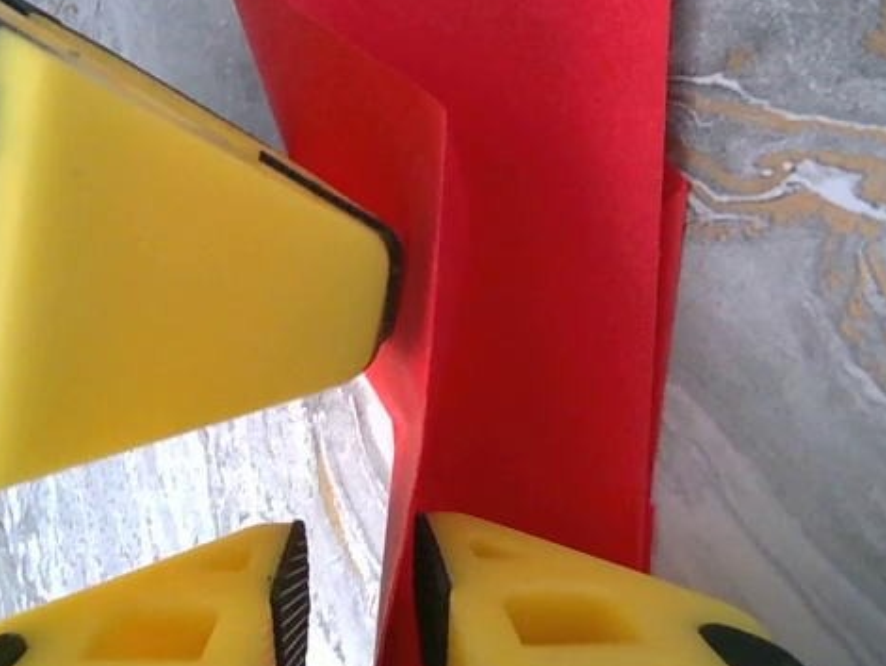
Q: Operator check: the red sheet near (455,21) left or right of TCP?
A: right
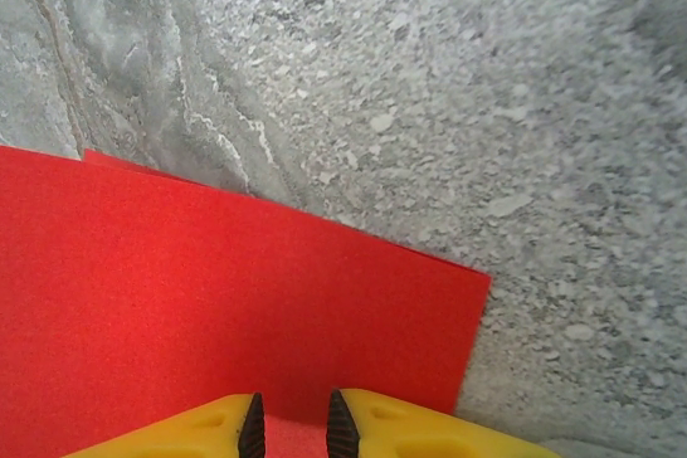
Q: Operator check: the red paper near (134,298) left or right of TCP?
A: left
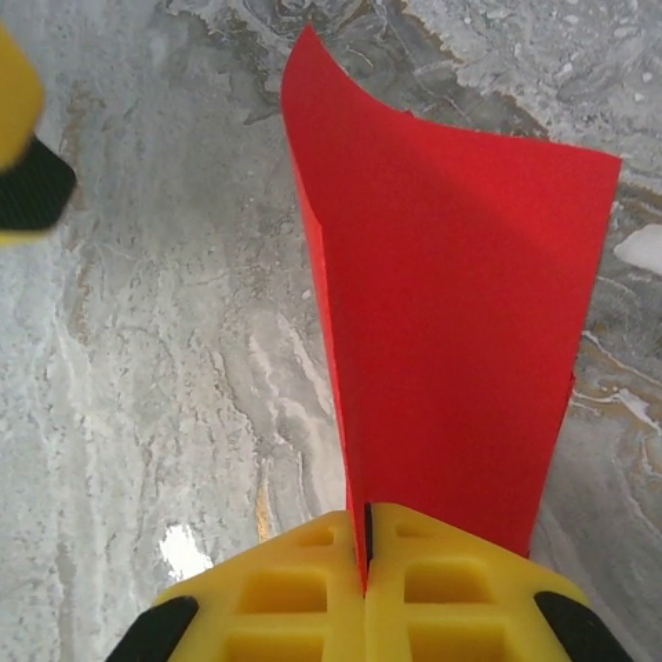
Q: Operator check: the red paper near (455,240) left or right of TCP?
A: right
